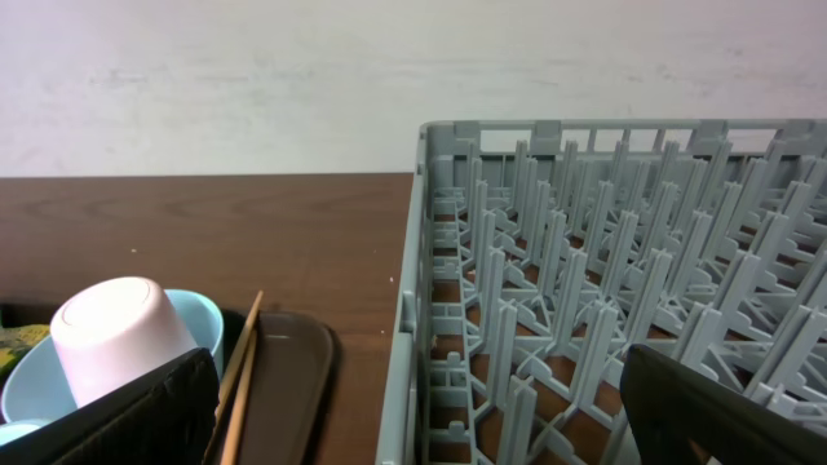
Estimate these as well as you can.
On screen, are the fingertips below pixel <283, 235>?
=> yes
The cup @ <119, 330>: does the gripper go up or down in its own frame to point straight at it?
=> down
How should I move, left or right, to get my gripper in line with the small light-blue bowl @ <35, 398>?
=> left
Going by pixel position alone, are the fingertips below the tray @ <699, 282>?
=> yes
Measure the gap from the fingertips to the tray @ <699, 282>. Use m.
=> 0.361
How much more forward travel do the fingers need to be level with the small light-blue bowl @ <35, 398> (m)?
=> 0.114
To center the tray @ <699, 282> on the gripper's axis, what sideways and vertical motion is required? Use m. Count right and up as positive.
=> [0.247, -0.117]
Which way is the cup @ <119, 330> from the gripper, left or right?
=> left
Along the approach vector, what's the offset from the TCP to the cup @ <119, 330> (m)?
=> 0.112
